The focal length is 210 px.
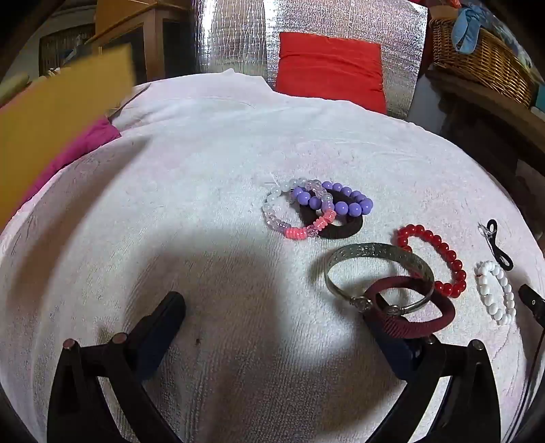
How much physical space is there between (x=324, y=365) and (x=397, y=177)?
0.203 metres

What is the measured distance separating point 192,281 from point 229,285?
2.2 centimetres

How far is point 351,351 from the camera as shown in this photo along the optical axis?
8.6cm

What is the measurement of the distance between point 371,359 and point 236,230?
0.115 meters

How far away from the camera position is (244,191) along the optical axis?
169 millimetres

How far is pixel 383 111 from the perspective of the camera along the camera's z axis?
1.885 ft

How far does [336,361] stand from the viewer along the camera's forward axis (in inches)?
3.28

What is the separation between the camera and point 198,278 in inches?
4.50

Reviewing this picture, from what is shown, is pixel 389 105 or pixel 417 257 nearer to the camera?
pixel 417 257

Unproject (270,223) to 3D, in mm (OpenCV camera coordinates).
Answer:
(-1, -7, 144)

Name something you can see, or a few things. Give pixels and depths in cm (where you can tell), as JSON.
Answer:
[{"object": "purple bead bracelet", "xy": [344, 201]}, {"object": "maroon band", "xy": [429, 317]}, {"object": "black hair band", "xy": [344, 228]}, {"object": "yellow box", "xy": [51, 130]}, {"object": "white towel", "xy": [204, 191], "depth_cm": 17.0}, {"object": "wicker basket", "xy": [483, 58]}]

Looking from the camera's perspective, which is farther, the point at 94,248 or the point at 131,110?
the point at 131,110

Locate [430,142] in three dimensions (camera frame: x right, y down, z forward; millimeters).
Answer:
(369, -212, 347)

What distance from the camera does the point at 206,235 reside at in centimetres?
13.7

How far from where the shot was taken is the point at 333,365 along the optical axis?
0.269 feet

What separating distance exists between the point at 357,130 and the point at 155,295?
0.354m

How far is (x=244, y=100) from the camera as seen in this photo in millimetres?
410
